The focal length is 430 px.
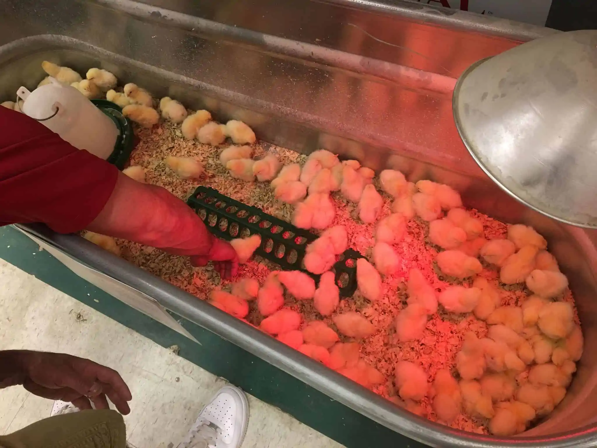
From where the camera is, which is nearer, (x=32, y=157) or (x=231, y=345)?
(x=32, y=157)

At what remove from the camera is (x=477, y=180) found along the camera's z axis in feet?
4.73

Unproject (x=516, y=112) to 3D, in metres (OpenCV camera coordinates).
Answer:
(0.24, -0.12, 0.48)

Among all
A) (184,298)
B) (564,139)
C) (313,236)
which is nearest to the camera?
(564,139)

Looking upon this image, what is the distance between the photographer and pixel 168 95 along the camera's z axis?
185 centimetres

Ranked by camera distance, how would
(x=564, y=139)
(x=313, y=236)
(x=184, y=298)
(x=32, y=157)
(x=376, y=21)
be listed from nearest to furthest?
(x=564, y=139)
(x=32, y=157)
(x=184, y=298)
(x=376, y=21)
(x=313, y=236)

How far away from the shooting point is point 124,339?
1.68 m

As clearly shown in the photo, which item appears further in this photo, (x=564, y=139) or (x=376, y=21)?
(x=376, y=21)

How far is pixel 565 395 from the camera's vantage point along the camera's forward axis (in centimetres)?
121

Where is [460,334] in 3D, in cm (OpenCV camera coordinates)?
(52, 35, 136)

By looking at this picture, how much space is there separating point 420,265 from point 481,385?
0.42m

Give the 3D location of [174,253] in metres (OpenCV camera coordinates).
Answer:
(-0.40, 0.09, 1.38)

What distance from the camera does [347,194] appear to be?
154 centimetres

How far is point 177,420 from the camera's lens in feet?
5.13

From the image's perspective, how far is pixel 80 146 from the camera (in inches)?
60.1

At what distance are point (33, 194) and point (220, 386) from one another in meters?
1.01

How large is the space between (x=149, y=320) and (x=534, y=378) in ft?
3.94

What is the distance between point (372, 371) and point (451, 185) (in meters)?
0.71

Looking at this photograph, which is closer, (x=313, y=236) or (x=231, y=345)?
(x=231, y=345)

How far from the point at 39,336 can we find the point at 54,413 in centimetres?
31

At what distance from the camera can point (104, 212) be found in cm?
101

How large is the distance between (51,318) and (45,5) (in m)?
1.26

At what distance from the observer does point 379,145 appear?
152 centimetres
